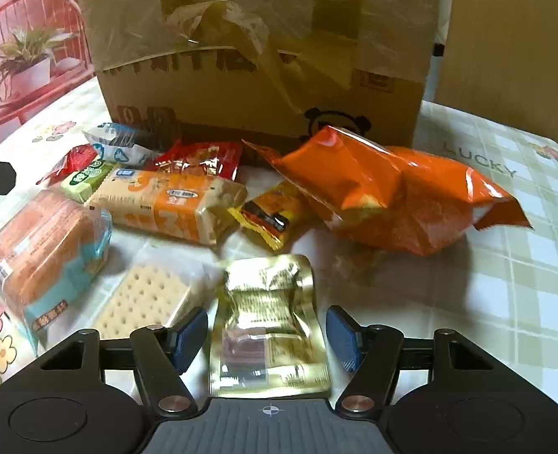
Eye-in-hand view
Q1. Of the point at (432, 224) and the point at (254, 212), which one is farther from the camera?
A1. The farther one is the point at (254, 212).

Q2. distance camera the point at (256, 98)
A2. 22.2 cm.

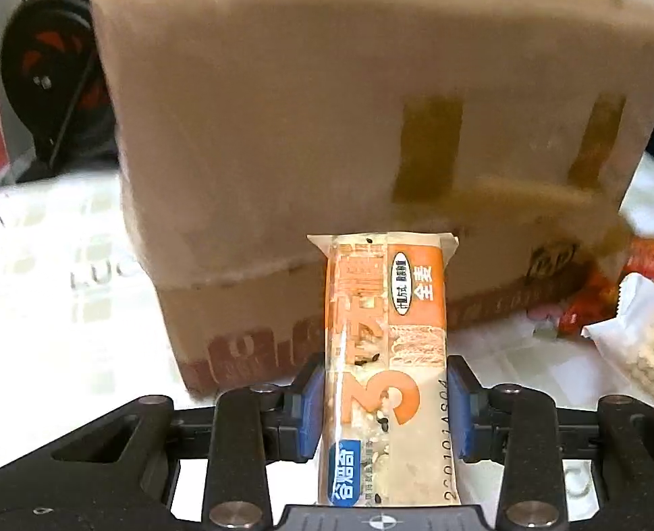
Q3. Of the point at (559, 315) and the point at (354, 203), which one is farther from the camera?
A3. The farther one is the point at (559, 315).

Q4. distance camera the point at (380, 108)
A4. 20.0 cm.

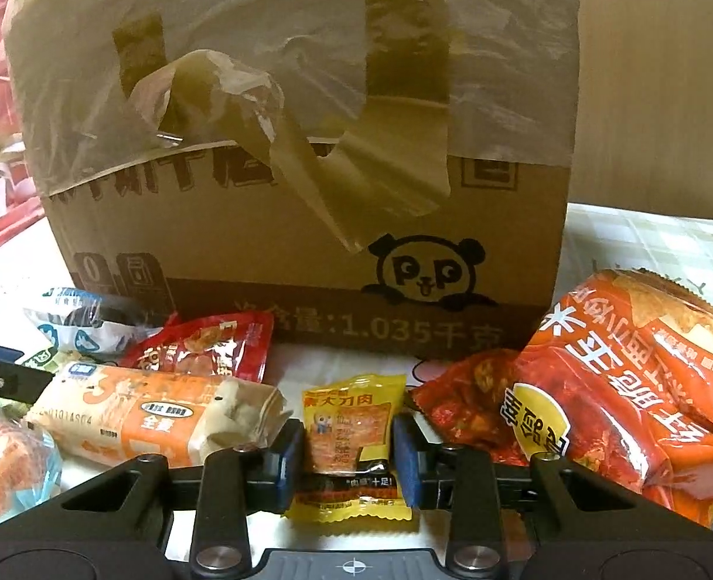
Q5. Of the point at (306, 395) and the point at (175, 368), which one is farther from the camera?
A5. The farther one is the point at (175, 368).

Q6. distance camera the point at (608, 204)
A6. 53.6 cm.

